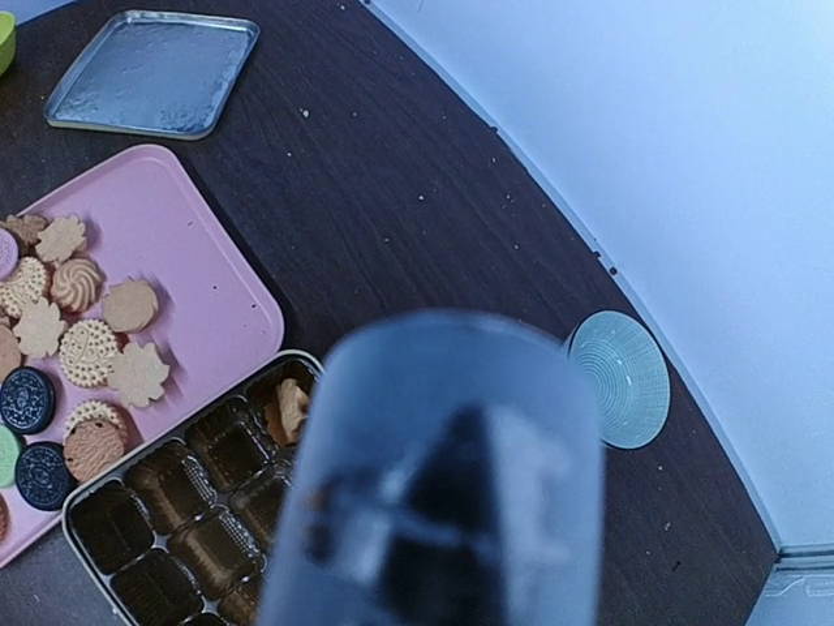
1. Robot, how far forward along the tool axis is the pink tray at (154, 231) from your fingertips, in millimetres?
Around 225mm.
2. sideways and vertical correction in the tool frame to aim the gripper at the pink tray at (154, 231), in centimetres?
Left 20.5cm, up 2.6cm.
